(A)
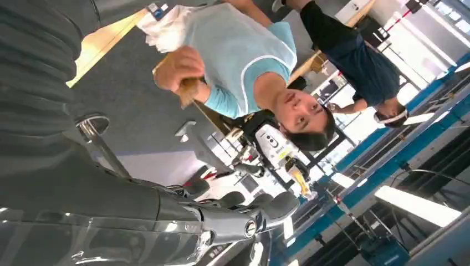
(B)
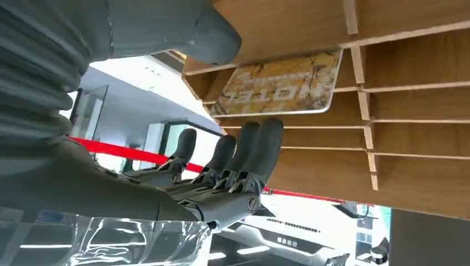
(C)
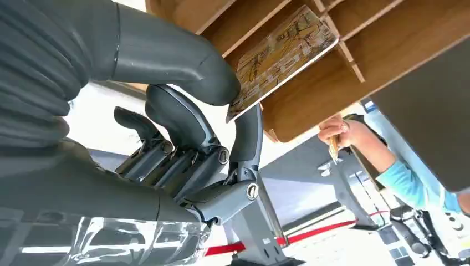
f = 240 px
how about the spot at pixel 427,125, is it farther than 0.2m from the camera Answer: yes
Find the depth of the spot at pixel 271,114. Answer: The image puts the spot at pixel 271,114 at a depth of 0.27m.
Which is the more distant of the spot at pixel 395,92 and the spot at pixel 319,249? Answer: Comparing the spot at pixel 395,92 with the spot at pixel 319,249, the object at greater depth is the spot at pixel 319,249.
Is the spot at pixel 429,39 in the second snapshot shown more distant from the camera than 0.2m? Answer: no
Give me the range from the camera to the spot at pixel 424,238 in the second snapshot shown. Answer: The spot at pixel 424,238 in the second snapshot shown appears at a camera distance of 0.22m.
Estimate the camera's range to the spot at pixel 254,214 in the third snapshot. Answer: From where the picture was taken, the spot at pixel 254,214 in the third snapshot is about 1.46m away.
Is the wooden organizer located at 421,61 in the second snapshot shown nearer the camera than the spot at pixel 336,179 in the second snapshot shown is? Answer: yes
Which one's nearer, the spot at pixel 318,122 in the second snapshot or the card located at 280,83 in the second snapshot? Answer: Comparing the spot at pixel 318,122 in the second snapshot with the card located at 280,83 in the second snapshot, the nearer to the camera is the card located at 280,83 in the second snapshot.
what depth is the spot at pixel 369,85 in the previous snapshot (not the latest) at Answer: The range from the camera to the spot at pixel 369,85 in the previous snapshot (not the latest) is 0.11m.
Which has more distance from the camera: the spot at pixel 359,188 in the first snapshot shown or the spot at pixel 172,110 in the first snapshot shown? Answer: As for the spot at pixel 172,110 in the first snapshot shown and the spot at pixel 359,188 in the first snapshot shown, the farther away is the spot at pixel 359,188 in the first snapshot shown.
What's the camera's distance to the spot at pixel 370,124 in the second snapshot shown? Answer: The image puts the spot at pixel 370,124 in the second snapshot shown at a depth of 0.13m.
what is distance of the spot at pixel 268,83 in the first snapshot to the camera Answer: From the lens, the spot at pixel 268,83 in the first snapshot is about 0.84m away.
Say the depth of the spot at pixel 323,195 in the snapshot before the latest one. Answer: The distance from the camera to the spot at pixel 323,195 in the snapshot before the latest one is 0.20m.
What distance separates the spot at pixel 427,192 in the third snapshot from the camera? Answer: The image puts the spot at pixel 427,192 in the third snapshot at a depth of 0.73m.
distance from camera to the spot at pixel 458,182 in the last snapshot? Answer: The spot at pixel 458,182 in the last snapshot appears at a camera distance of 0.20m.
